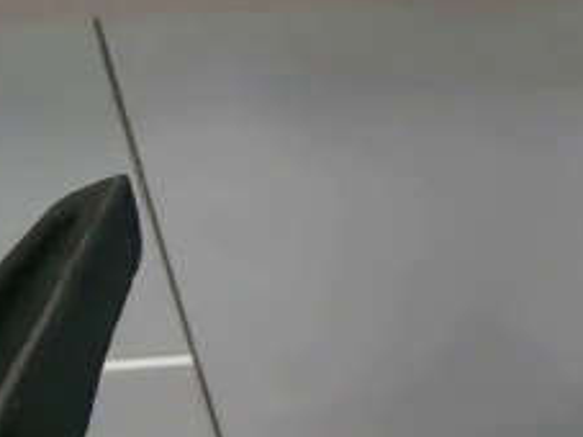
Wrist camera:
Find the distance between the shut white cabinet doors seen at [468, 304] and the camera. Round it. 43 cm or so.
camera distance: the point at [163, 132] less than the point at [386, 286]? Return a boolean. true
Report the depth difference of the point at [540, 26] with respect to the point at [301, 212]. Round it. Around -8 cm, I think.
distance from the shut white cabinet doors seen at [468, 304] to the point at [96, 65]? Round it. 22 cm or so.
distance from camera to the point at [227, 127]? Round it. Looks like 33 cm.
